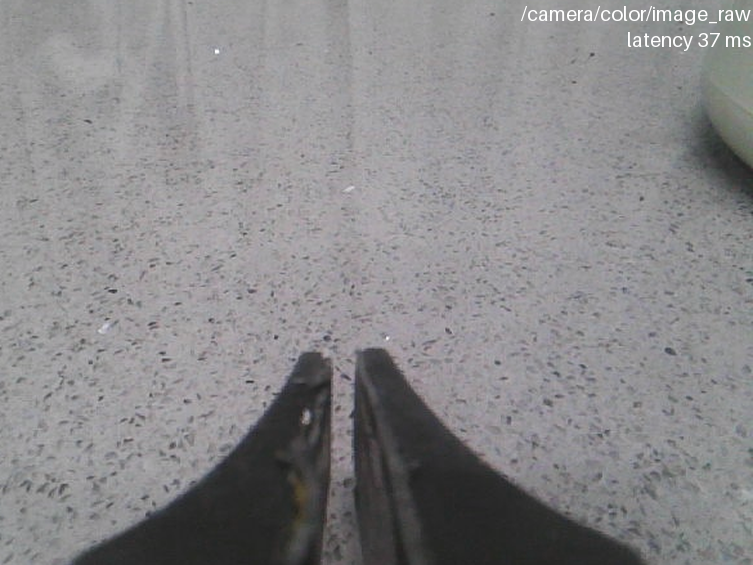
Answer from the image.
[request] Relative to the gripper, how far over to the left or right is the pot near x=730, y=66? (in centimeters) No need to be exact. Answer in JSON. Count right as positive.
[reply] {"right_cm": 16}
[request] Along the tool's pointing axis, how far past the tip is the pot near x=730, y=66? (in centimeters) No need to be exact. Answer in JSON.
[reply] {"result_cm": 17}
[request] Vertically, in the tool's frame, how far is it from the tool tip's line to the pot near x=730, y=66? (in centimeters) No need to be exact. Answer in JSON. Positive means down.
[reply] {"down_cm": -5}
